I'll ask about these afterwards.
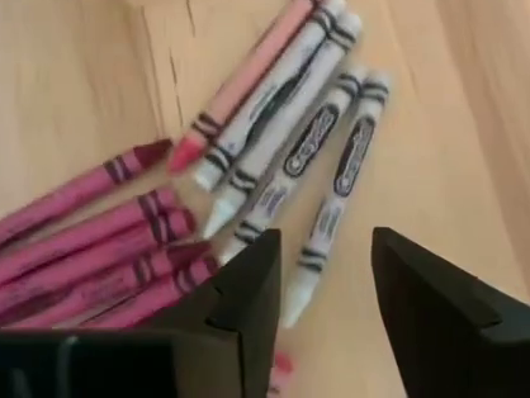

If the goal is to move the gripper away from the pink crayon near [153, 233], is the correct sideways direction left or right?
Right.

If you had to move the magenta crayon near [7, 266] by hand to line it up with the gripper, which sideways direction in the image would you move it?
Right.

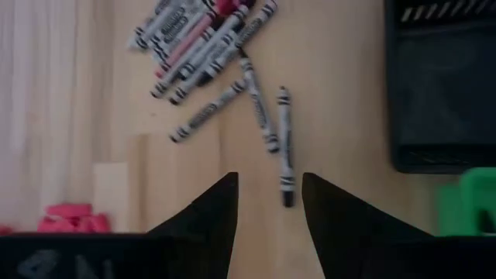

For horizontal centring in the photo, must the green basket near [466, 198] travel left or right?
Left.

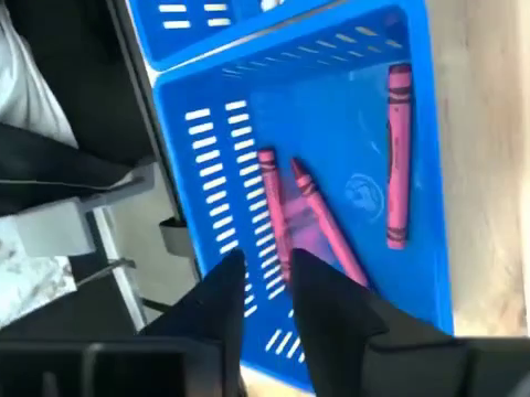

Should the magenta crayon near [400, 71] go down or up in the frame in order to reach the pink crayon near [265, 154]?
Down.

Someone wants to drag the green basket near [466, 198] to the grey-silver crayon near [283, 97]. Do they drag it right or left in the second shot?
Left.

